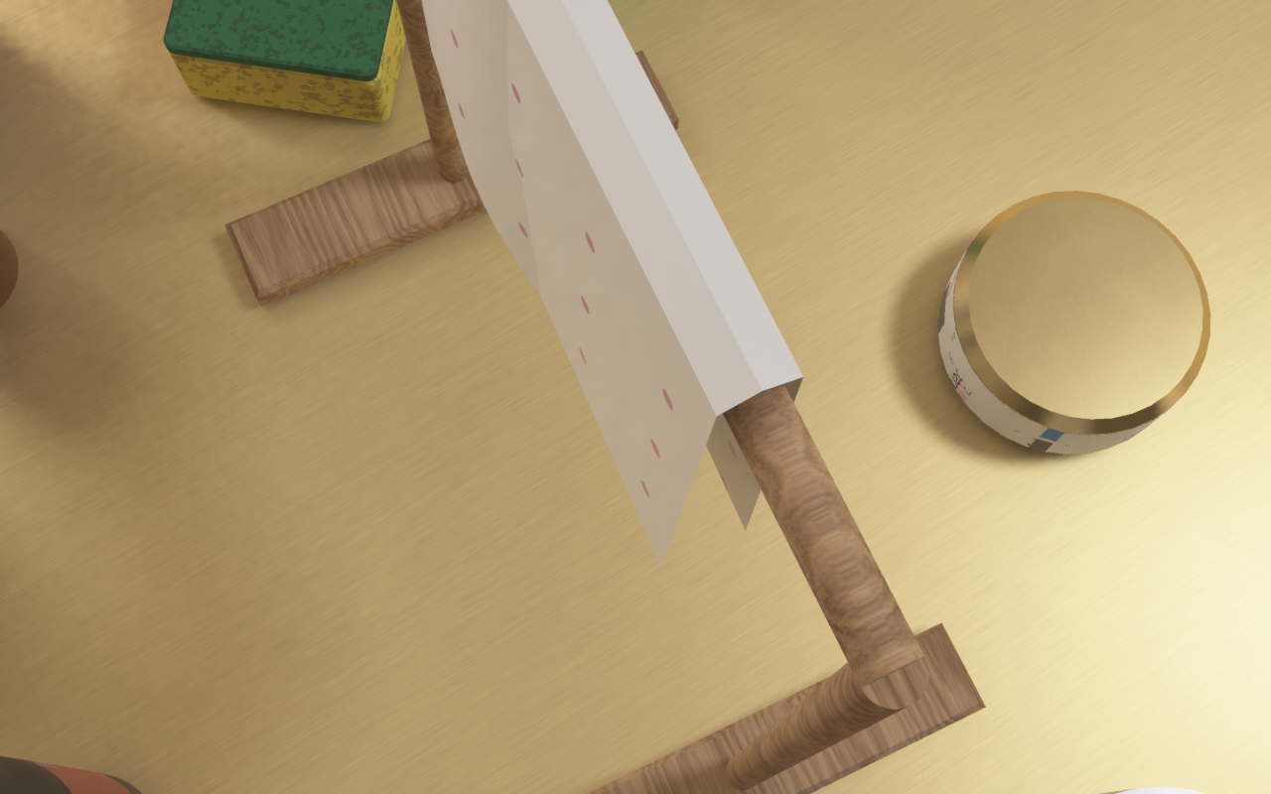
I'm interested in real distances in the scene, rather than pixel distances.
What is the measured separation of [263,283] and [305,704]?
0.467 feet

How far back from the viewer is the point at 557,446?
551mm

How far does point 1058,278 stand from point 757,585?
0.142 m

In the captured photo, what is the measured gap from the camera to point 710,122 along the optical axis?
585 mm

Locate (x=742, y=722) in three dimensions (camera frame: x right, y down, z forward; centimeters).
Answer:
(3.4, 10.3, 51.6)

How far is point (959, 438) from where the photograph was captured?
0.554 metres

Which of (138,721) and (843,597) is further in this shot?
(138,721)

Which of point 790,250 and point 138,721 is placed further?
point 790,250

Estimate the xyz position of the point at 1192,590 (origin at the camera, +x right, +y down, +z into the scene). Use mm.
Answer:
(186, 64, 541)

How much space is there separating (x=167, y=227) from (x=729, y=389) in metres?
0.377

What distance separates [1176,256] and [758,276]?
0.459 feet

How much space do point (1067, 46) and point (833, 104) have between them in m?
0.090

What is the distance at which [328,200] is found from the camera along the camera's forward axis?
561mm

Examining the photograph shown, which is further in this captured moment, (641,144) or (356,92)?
(356,92)

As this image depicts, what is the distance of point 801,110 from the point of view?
58.7 centimetres

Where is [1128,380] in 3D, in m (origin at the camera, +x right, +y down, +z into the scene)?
(0.159, -0.005, 0.524)

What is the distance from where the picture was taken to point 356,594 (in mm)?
536

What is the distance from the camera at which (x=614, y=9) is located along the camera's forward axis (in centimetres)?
59.7

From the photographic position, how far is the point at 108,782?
0.491 metres

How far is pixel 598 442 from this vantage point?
55.2 cm

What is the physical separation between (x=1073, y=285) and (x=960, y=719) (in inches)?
5.75

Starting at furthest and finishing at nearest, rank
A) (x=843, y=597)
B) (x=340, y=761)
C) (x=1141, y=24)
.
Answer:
(x=1141, y=24)
(x=340, y=761)
(x=843, y=597)

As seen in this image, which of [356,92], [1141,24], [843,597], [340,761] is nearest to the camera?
[843,597]
